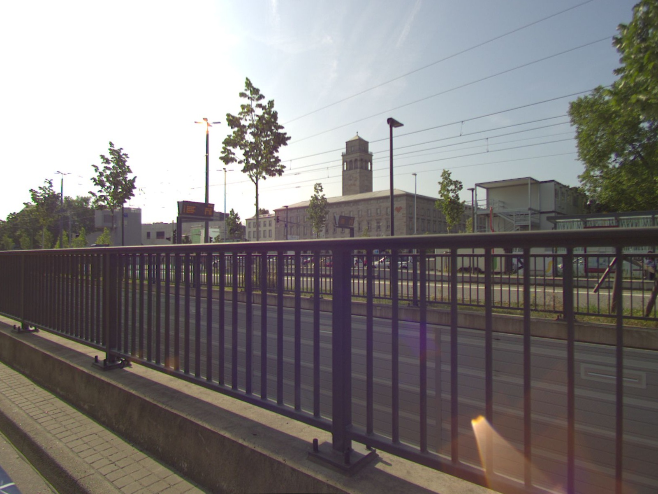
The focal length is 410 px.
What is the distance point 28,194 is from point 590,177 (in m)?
54.7

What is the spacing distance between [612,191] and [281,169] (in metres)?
42.5

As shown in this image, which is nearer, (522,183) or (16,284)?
(16,284)

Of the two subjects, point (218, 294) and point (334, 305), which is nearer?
point (334, 305)

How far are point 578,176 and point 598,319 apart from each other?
1980 inches

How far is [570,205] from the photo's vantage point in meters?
44.4

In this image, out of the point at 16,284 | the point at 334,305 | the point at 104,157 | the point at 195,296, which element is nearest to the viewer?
the point at 16,284

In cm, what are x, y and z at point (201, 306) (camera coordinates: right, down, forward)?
(-372, 169, 1170)

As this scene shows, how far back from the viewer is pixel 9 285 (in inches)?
204

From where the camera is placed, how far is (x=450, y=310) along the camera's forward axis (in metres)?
7.57

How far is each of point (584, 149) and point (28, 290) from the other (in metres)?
48.9

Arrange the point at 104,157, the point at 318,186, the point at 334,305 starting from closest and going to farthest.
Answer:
1. the point at 334,305
2. the point at 104,157
3. the point at 318,186

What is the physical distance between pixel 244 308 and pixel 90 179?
1246cm

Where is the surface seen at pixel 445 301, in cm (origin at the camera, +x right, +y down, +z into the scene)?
(210, 97, 766)

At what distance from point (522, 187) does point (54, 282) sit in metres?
43.4

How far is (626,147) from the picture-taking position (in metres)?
40.3

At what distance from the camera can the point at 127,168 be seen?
18.8 meters

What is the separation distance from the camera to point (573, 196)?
4579cm

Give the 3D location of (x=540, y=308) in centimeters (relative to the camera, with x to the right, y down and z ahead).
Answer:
(328, 93, 667)

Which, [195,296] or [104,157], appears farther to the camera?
[104,157]

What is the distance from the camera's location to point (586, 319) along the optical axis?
6.41 meters

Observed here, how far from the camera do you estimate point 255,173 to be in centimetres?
1235

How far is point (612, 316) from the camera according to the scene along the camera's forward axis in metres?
6.56
